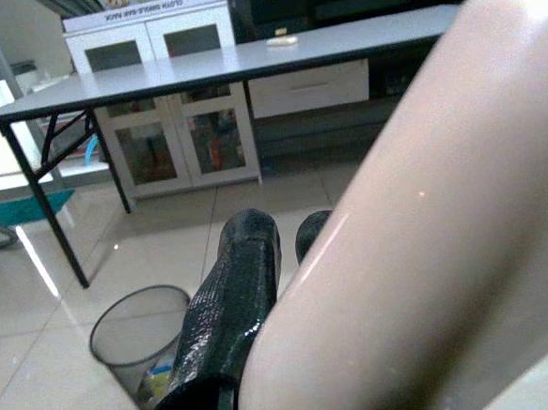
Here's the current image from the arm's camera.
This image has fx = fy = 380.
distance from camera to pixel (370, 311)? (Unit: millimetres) Estimated at 61 millimetres.
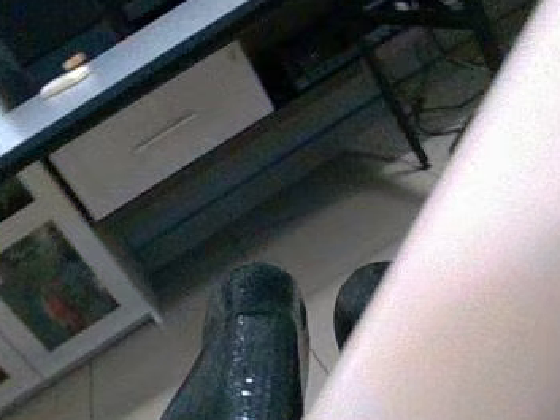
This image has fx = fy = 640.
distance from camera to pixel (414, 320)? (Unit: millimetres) Estimated at 57 millimetres.
